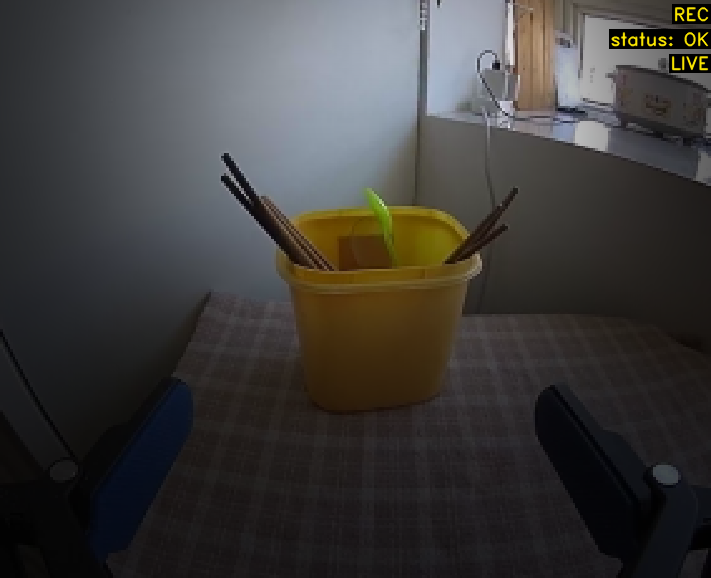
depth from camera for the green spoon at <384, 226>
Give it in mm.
Approximately 344 mm.
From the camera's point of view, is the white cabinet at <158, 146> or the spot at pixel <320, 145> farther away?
The spot at pixel <320, 145>.
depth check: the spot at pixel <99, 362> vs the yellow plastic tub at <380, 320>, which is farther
The spot at pixel <99, 362>.
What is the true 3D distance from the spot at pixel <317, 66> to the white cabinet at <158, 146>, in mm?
Approximately 215 mm.
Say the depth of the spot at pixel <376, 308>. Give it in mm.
Approximately 274 mm.
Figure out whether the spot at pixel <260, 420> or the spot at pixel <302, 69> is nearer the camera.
The spot at pixel <260, 420>.
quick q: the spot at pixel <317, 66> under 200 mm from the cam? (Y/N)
N.
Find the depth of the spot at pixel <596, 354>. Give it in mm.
Approximately 393 mm.
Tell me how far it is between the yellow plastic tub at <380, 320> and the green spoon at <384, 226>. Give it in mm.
Approximately 97 mm.
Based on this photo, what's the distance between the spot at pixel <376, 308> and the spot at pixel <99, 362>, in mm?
Approximately 312 mm.
